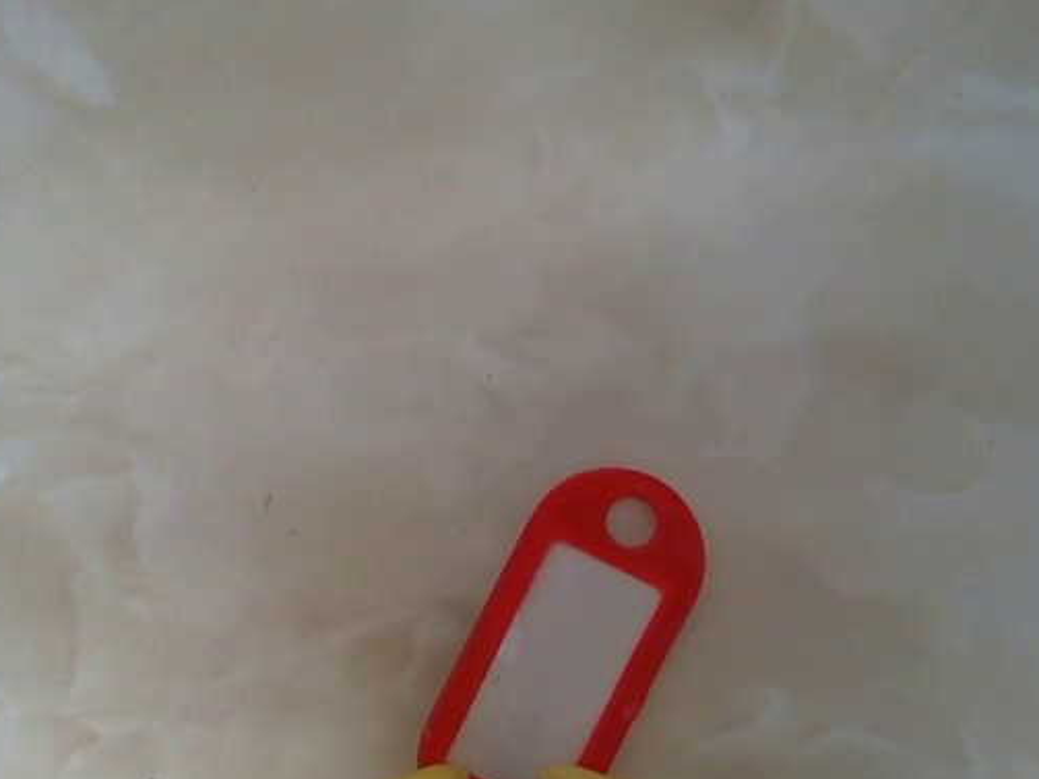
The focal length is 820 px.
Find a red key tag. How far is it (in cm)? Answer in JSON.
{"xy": [562, 645], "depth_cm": 9.9}
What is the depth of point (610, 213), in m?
0.098
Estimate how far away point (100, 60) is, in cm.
10.2
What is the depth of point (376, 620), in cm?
10.0
